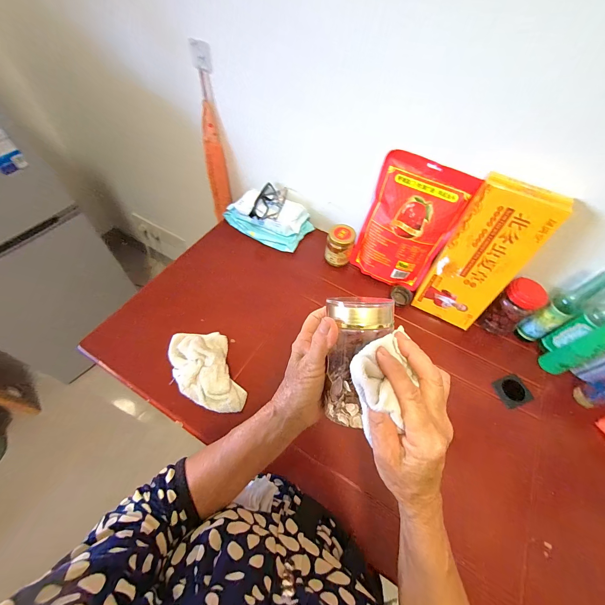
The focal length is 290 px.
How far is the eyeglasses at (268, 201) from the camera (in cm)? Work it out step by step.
Opposite edges: (277, 185), (261, 220)
True size ~ 10.1 cm
Apparent size = sqrt((277 - 261)**2 + (220 - 185)**2) = 38 px
Distance from the camera = focal length * true size / apparent size = 290 * 10.1 / 38 = 77.1 cm
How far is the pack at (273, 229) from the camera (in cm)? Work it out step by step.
Opposite edges: (230, 203), (305, 235)
True size ~ 21.8 cm
Apparent size = sqrt((305 - 230)**2 + (235 - 203)**2) = 82 px
Distance from the camera = focal length * true size / apparent size = 290 * 21.8 / 82 = 77.1 cm
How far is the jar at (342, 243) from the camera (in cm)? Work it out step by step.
Opposite edges: (344, 224), (333, 266)
True size ~ 10.8 cm
Apparent size = sqrt((344 - 333)**2 + (266 - 224)**2) = 43 px
Distance from the camera = focal length * true size / apparent size = 290 * 10.8 / 43 = 72.8 cm
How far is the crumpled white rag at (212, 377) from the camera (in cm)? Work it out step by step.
Opposite edges: (215, 332), (214, 412)
True size ~ 15.3 cm
Apparent size = sqrt((215 - 214)**2 + (412 - 332)**2) = 80 px
Distance from the camera = focal length * true size / apparent size = 290 * 15.3 / 80 = 55.5 cm
